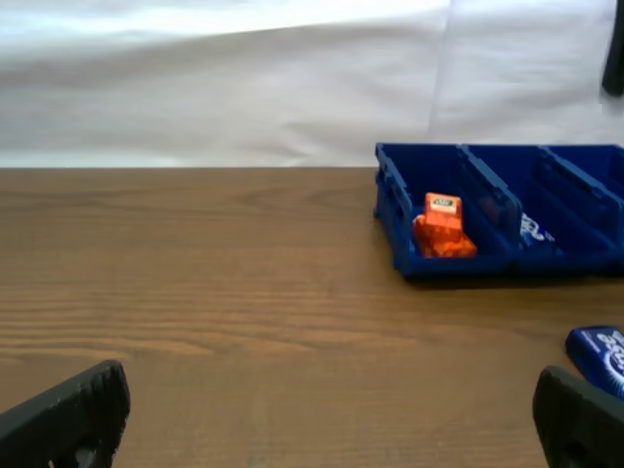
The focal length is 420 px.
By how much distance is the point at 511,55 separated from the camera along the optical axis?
54.6cm

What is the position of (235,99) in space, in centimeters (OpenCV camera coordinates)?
(-10.1, -17.9, 56.3)

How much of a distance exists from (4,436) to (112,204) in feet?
1.582

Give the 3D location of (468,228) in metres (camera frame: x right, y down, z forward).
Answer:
(0.163, -0.006, 0.433)

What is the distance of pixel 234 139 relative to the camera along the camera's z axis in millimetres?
591

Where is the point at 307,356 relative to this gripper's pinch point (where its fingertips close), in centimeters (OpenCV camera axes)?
(-0.6, 5.6, 21.8)

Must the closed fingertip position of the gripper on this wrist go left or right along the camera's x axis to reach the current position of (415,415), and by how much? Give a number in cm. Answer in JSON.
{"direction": "right", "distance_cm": 6.5}

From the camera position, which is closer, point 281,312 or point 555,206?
point 281,312

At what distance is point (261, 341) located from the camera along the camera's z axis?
1.070 ft

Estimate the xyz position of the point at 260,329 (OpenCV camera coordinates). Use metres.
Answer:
(-0.041, 0.076, 0.337)

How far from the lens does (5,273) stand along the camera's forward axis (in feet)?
1.274

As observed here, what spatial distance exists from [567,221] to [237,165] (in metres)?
0.423

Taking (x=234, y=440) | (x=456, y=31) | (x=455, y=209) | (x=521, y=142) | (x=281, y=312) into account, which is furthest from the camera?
(x=521, y=142)

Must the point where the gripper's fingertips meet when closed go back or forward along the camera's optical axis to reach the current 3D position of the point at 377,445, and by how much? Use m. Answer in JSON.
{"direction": "forward", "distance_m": 0.159}

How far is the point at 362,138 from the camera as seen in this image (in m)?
0.595

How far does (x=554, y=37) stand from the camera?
21.17 inches

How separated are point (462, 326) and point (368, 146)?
330mm

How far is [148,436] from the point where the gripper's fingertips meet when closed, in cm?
21.0

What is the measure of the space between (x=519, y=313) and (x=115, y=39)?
0.551m

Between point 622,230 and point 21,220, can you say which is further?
point 21,220

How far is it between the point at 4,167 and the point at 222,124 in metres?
0.309

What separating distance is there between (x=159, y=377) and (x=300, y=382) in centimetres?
9.9

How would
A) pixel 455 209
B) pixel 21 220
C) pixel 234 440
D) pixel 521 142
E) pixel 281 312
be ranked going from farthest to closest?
pixel 521 142
pixel 21 220
pixel 455 209
pixel 281 312
pixel 234 440

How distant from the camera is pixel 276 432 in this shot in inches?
10.30

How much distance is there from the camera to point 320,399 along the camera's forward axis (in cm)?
28.3

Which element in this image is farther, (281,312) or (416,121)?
(416,121)

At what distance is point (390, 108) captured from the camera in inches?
22.65
